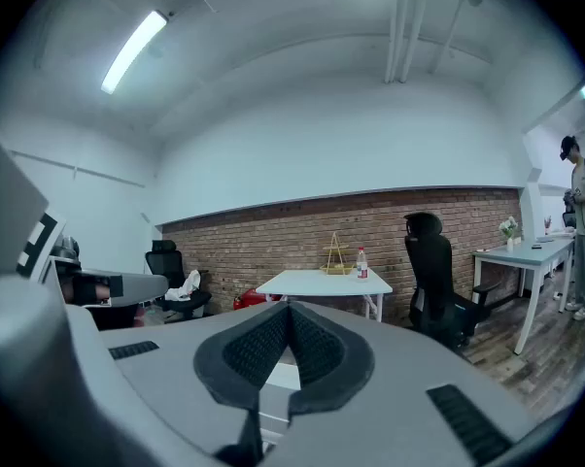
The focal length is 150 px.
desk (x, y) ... (326, 283)
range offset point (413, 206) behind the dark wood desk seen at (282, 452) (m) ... no dark wood desk in this image
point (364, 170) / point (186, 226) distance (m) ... 2.4
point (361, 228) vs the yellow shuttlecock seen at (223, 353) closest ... no yellow shuttlecock visible
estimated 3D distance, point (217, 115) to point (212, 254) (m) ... 2.0
